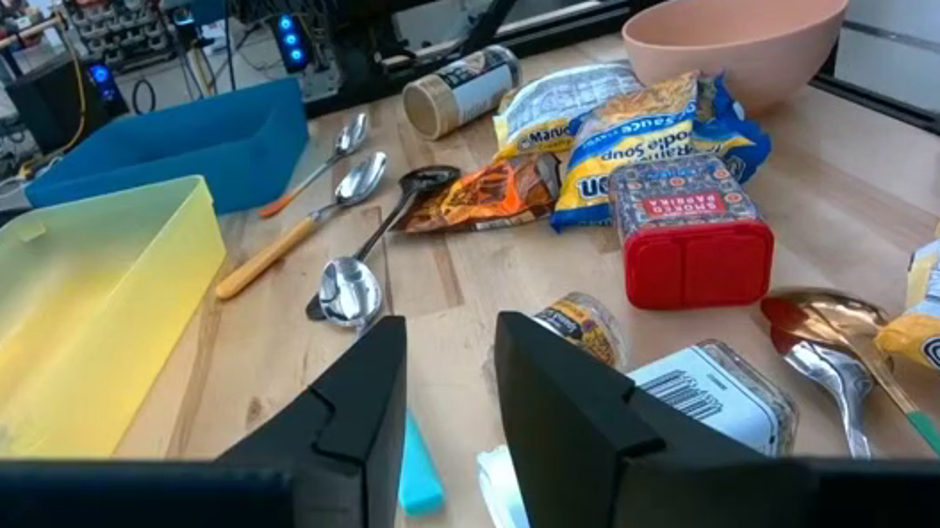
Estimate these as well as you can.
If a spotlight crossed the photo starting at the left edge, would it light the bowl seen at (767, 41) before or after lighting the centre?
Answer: after
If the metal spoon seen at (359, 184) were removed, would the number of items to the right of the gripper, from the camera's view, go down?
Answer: no
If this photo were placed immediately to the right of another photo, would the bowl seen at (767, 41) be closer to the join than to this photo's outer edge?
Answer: no
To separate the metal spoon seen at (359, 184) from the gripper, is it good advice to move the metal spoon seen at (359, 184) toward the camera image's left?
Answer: yes
